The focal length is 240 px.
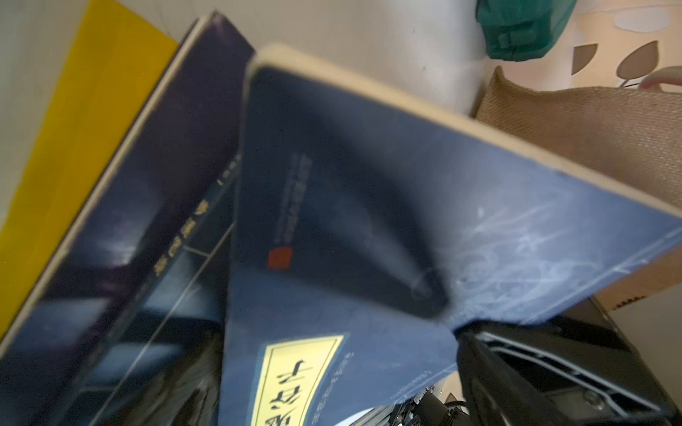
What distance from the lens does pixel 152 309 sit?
8.1 cm

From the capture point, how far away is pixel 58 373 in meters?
0.074

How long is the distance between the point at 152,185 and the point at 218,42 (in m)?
0.046

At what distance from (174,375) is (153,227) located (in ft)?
0.141

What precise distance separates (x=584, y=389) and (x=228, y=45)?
0.219 m

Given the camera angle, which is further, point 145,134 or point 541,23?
point 541,23

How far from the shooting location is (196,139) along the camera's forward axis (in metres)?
0.077

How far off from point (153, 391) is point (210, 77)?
0.087 metres

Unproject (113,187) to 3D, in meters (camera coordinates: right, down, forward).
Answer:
(-0.065, -0.007, 0.068)

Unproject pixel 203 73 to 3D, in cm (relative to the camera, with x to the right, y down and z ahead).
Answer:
(-4.2, -4.0, 7.2)

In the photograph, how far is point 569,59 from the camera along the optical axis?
48.2 centimetres

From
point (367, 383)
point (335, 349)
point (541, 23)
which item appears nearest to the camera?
point (335, 349)

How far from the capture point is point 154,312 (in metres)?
0.082

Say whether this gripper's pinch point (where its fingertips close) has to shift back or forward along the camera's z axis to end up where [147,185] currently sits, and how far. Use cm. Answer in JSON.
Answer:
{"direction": "back", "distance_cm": 2.3}

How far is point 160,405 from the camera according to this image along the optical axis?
64 mm

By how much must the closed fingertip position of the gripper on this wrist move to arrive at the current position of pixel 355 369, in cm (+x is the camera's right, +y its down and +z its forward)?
(0.7, 2.1, 2.0)

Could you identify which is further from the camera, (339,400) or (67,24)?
(339,400)

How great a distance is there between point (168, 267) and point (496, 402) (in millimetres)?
112

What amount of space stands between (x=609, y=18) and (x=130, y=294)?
742 millimetres

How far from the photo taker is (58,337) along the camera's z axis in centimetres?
7.1

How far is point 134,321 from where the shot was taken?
0.079 m

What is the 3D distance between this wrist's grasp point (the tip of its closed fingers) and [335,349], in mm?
7

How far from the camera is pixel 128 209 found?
72 millimetres

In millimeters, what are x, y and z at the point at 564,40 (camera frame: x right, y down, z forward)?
(401, -287, 422)

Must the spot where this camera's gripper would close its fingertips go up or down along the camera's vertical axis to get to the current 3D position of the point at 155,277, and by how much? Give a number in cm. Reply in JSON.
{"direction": "up", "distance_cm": 3.0}

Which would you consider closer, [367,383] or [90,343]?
[90,343]

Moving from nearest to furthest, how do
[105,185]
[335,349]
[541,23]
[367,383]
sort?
[105,185], [335,349], [367,383], [541,23]
